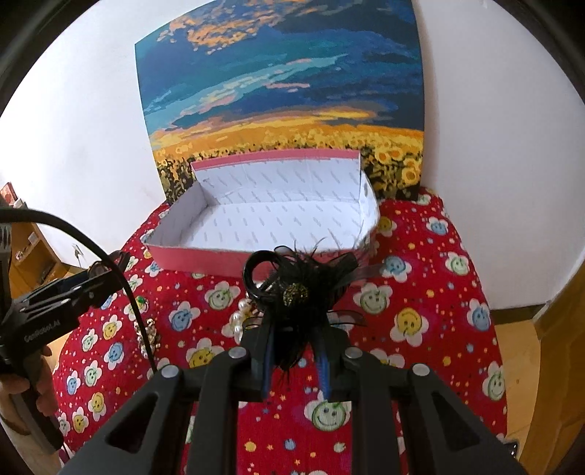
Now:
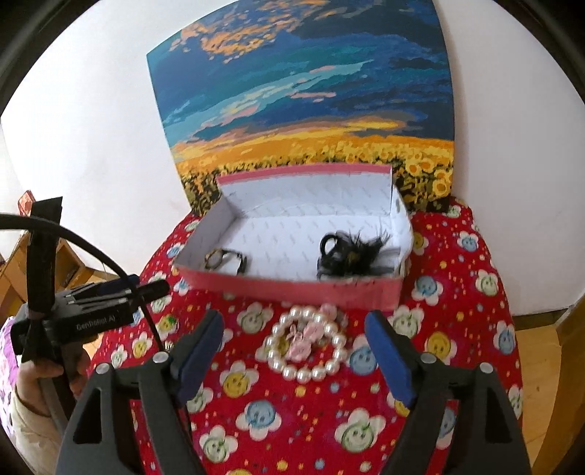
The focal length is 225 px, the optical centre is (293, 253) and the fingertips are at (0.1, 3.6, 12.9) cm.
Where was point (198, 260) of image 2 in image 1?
[170, 240]
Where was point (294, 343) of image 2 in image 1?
[260, 317]
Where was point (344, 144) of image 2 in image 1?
[315, 132]
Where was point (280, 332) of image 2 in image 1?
[246, 307]
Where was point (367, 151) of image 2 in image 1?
[337, 139]
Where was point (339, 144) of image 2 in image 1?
[311, 132]
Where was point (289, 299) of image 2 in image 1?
[255, 276]
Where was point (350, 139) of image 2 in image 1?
[321, 127]
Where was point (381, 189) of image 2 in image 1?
[349, 174]
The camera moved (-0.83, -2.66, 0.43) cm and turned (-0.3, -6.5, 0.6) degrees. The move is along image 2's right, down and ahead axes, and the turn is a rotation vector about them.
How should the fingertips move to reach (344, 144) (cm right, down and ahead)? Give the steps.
Same point in image 1: (315, 132)
Lens distortion: too large to triangulate
Depth ≈ 29.3 cm
Right of the camera ≈ 7.4 cm
Down from the camera ≈ -15.9 cm
Offset = (right, down, depth) - fingertips = (7.4, -15.9, 29.3) - (0.1, 3.6, 12.9) = (7.3, -19.5, 16.4) cm
If I closed now, would that point be between the fingertips? no
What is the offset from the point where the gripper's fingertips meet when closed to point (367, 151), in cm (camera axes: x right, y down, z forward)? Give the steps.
Same point in image 1: (337, 139)
Lens distortion: too large to triangulate
Depth ≈ 28.9 cm
Right of the camera ≈ 10.7 cm
Down from the camera ≈ -14.8 cm
Offset = (right, down, depth) - fingertips = (10.7, -14.8, 28.9) - (0.1, 3.6, 12.9) = (10.6, -18.4, 16.0) cm
If I closed now, would that point be between the fingertips? no
